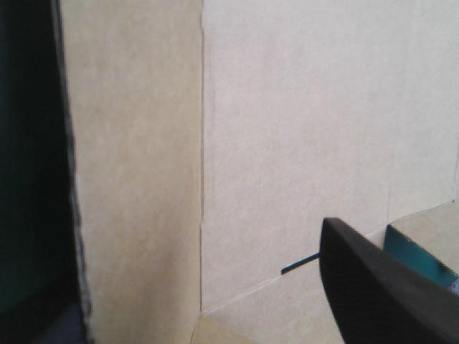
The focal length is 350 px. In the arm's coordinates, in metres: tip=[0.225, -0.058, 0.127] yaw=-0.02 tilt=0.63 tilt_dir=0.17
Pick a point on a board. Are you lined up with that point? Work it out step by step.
Board: at (286, 143)
Where the gripper would land if lowered vertically: (156, 198)
Error right in the picture: about 0.085 m
Error up in the picture: about 0.013 m
Picture right, in the arm's axes = (cos(yaw), sin(yaw)) = (cos(-0.02), sin(-0.02)) = (1.000, -0.020)
Picture up, in the arm's axes = (-sin(yaw), cos(yaw)) = (0.020, 1.000)
Move = error right * picture right + error up * picture up = 0.085 * (1.000, -0.020) + 0.013 * (0.020, 1.000) = (0.085, 0.011) m
New position = tip + move = (0.225, -0.058) + (0.085, 0.011) = (0.310, -0.047) m
Length of the move = sqrt(0.085^2 + 0.011^2) = 0.086 m
Lined up (within 0.02 m)? 0.086 >= 0.02, so no
